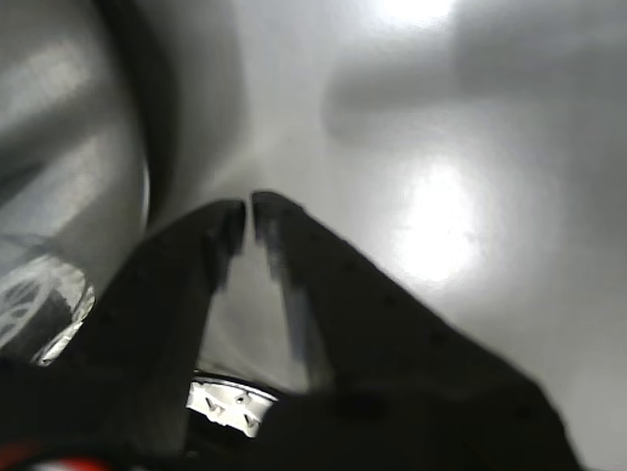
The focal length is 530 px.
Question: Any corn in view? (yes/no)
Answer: No.

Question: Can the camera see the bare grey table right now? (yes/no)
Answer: Yes.

